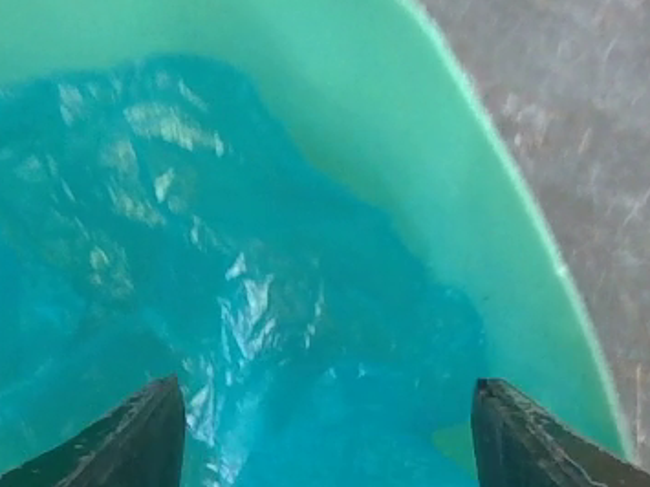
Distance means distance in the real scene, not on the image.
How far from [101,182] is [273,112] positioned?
44mm

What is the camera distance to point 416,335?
18.6 centimetres

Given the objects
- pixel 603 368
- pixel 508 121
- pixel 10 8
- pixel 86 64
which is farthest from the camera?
pixel 508 121

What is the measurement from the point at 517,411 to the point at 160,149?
0.358 feet

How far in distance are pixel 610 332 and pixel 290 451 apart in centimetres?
25.8

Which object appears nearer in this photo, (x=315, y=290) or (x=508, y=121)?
(x=315, y=290)

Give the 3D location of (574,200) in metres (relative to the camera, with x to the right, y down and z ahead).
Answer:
(0.125, -0.021, 0.400)

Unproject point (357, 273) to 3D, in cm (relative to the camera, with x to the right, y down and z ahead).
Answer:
(0.8, 0.7, 18.6)

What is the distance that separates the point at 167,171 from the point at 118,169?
12 millimetres

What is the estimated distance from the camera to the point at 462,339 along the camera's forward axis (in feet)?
0.604

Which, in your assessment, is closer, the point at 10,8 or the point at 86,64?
the point at 10,8

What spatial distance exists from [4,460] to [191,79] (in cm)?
9.7

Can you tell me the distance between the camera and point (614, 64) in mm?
407

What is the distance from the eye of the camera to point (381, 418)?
184 mm

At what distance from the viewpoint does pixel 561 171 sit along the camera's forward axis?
0.401 metres

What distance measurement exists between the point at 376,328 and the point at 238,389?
35 mm

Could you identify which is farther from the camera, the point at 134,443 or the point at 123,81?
the point at 123,81

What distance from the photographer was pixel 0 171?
18.7cm

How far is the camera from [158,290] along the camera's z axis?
0.191 m

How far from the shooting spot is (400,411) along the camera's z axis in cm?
18.5

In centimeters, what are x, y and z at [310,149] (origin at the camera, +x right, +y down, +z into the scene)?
(-0.3, -2.2, 18.9)

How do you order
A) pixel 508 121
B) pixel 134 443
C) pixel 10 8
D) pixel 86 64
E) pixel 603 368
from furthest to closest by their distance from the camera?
pixel 508 121 > pixel 86 64 > pixel 10 8 > pixel 603 368 > pixel 134 443

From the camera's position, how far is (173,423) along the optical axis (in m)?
0.134
